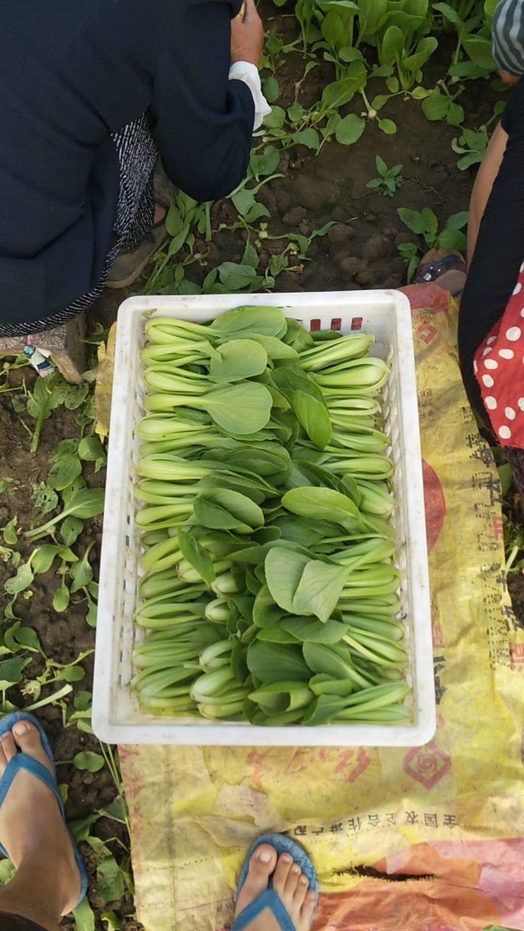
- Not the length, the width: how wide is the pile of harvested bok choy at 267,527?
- about 1.0ft
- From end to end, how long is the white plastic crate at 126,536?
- about 2.0ft
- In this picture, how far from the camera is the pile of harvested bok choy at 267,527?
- about 3.9ft
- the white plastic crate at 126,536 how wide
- about 1.4ft
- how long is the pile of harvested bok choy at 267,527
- about 1.8ft
